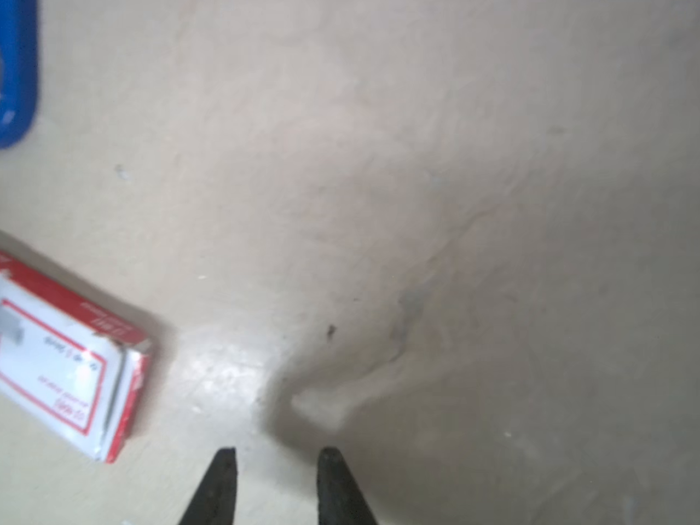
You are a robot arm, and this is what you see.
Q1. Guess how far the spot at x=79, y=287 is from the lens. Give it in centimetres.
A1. 10.7

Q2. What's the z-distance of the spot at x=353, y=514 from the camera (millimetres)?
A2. 72

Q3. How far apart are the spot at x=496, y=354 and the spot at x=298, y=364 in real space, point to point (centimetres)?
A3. 4.9

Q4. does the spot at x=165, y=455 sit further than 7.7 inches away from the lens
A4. No.

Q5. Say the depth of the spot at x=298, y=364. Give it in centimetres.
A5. 10.1

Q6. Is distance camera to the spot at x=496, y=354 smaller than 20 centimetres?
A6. Yes.

